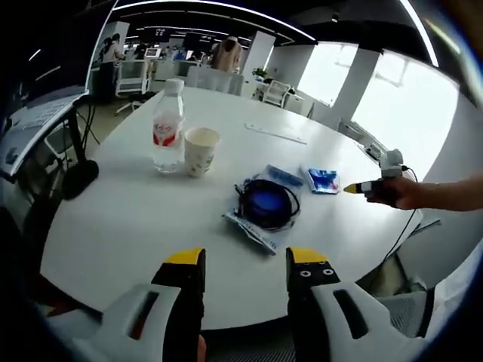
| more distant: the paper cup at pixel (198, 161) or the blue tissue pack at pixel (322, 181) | the blue tissue pack |
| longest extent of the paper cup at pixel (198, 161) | 9.3cm |
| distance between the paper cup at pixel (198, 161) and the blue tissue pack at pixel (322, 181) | 34.5cm |
